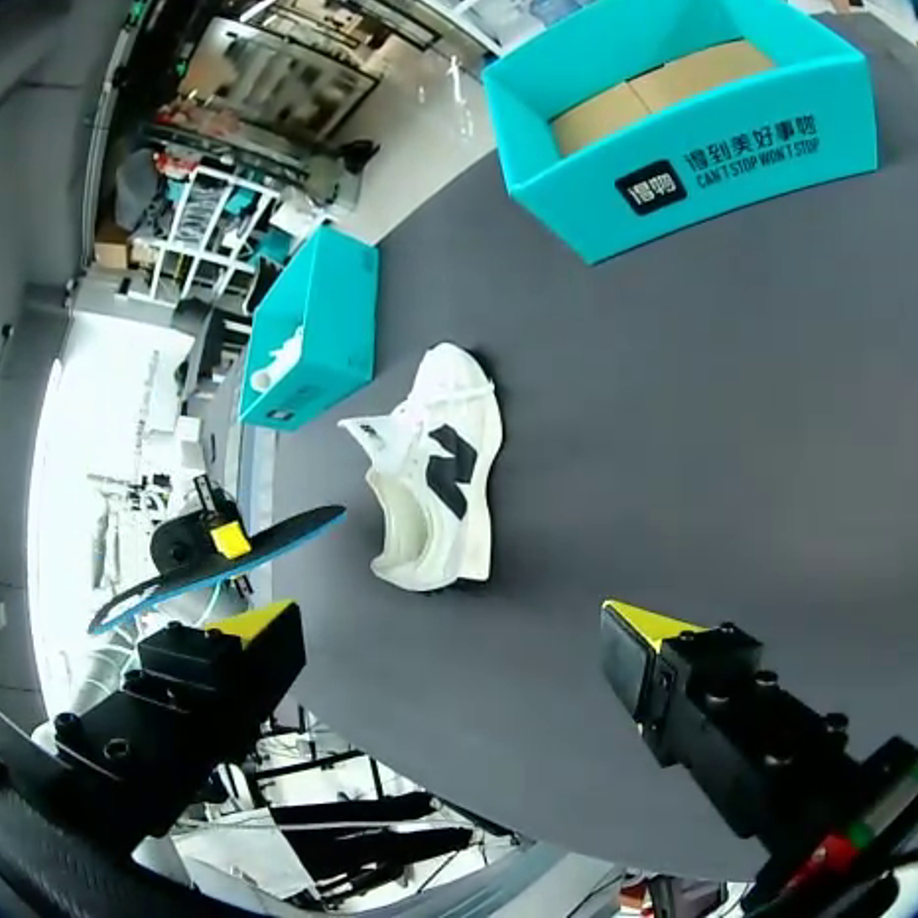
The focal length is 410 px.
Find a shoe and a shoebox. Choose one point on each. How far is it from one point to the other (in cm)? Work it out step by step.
Shoe: pixel (432, 450), depth ≈ 43.1 cm
Shoebox: pixel (322, 292), depth ≈ 64.2 cm
Gap in the image plane ≈ 34.0 cm
Depth gap = 64.2 − 43.1 = 21.1 cm
Straight-line distance = √(gap in the image plane² + depth gap²) = √(34.0² + 21.1²) = 40.0 cm
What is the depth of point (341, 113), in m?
3.503
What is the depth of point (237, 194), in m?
2.614
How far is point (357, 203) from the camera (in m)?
2.917
